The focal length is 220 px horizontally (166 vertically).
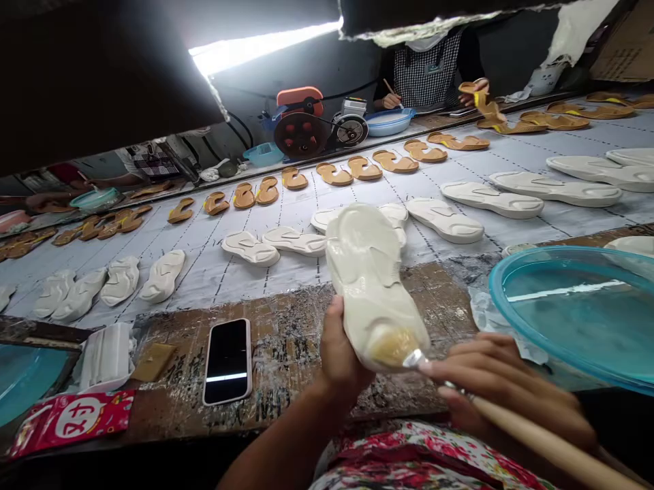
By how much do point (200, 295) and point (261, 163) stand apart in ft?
3.075

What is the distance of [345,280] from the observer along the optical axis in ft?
0.731

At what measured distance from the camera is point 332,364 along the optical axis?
183 mm

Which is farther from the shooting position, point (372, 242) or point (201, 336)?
point (201, 336)

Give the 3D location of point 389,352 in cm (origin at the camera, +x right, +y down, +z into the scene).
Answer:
(5.1, 11.7, 18.0)

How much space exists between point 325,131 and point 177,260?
87.3 centimetres

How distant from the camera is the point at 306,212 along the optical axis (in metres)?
0.725

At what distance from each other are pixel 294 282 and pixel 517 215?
54.7cm

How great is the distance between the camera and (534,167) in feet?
2.166

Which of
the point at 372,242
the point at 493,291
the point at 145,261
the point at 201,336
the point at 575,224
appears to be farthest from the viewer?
the point at 145,261

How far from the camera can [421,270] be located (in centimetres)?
42.3

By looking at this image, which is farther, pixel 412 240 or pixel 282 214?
pixel 282 214

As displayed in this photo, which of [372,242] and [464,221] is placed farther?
[464,221]

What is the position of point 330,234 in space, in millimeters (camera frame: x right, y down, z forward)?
(3, -15, 247)

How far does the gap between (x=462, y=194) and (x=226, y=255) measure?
0.699 metres

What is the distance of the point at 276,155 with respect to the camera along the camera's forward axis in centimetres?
111.6

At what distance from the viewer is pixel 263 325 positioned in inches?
15.92

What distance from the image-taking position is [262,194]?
880mm

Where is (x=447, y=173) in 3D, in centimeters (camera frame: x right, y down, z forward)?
(38.9, -30.8, 72.7)

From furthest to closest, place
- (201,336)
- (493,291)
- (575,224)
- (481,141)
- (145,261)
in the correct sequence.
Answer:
(481,141)
(145,261)
(575,224)
(201,336)
(493,291)

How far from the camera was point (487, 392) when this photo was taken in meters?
0.132

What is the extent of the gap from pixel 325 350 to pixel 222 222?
77.1cm

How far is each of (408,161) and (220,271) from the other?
2.722 ft
